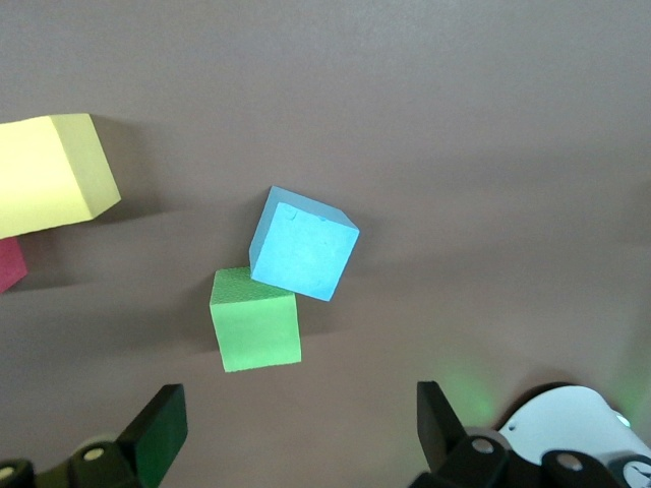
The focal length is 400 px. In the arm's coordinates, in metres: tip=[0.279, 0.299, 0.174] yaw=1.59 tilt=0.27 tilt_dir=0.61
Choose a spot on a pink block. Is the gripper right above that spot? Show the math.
Pink block: pixel (12, 263)
Spot straight below the gripper: (284, 275)
Offset right in the image ≈ -0.194 m
Offset up in the image ≈ 0.007 m
Image right, in the arm's axes = (cos(yaw), sin(yaw)) = (cos(1.59), sin(1.59)) = (-0.019, 1.000)
Image up, in the arm's axes = (-sin(yaw), cos(yaw)) = (-1.000, -0.019)
Move = offset right × image right + offset up × image up = -0.194 × (-0.019, 1.000) + 0.007 × (-1.000, -0.019) = (-0.003, -0.194) m
Target = tip + move = (0.279, 0.299) + (-0.003, -0.194) = (0.276, 0.105) m
Length of the move = √((-0.003)² + (-0.194)²) = 0.194 m
Lined up (within 0.02 m)? 0.194 ≥ 0.02, so no
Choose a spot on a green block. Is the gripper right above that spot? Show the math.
Green block: pixel (254, 314)
Spot straight below the gripper: (284, 275)
Offset right in the image ≈ -0.023 m
Offset up in the image ≈ -0.028 m
Image right, in the arm's axes = (cos(yaw), sin(yaw)) = (cos(1.59), sin(1.59)) = (-0.019, 1.000)
Image up, in the arm's axes = (-sin(yaw), cos(yaw)) = (-1.000, -0.019)
Move = offset right × image right + offset up × image up = -0.023 × (-0.019, 1.000) + (-0.028) × (-1.000, -0.019) = (0.028, -0.022) m
Target = tip + move = (0.279, 0.299) + (0.028, -0.022) = (0.307, 0.277) m
Length of the move = √(0.028² + (-0.022)²) = 0.036 m
Lined up (within 0.02 m)? 0.036 ≥ 0.02, so no
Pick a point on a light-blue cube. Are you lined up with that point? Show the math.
Light-blue cube: pixel (303, 239)
Spot straight below the gripper: (284, 275)
Offset right in the image ≈ 0.014 m
Offset up in the image ≈ 0.025 m
Image right, in the arm's axes = (cos(yaw), sin(yaw)) = (cos(1.59), sin(1.59)) = (-0.019, 1.000)
Image up, in the arm's axes = (-sin(yaw), cos(yaw)) = (-1.000, -0.019)
Move = offset right × image right + offset up × image up = 0.014 × (-0.019, 1.000) + 0.025 × (-1.000, -0.019) = (-0.025, 0.014) m
Target = tip + move = (0.279, 0.299) + (-0.025, 0.014) = (0.254, 0.313) m
Length of the move = √((-0.025)² + 0.014²) = 0.029 m
Lined up (within 0.02 m)? 0.029 ≥ 0.02, so no
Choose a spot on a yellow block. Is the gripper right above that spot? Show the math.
Yellow block: pixel (57, 182)
Spot straight below the gripper: (284, 275)
Offset right in the image ≈ -0.131 m
Offset up in the image ≈ 0.071 m
Image right, in the arm's axes = (cos(yaw), sin(yaw)) = (cos(1.59), sin(1.59)) = (-0.019, 1.000)
Image up, in the arm's axes = (-sin(yaw), cos(yaw)) = (-1.000, -0.019)
Move = offset right × image right + offset up × image up = -0.131 × (-0.019, 1.000) + 0.071 × (-1.000, -0.019) = (-0.069, -0.132) m
Target = tip + move = (0.279, 0.299) + (-0.069, -0.132) = (0.210, 0.167) m
Length of the move = √((-0.069)² + (-0.132)²) = 0.149 m
Lined up (within 0.02 m)? 0.149 ≥ 0.02, so no
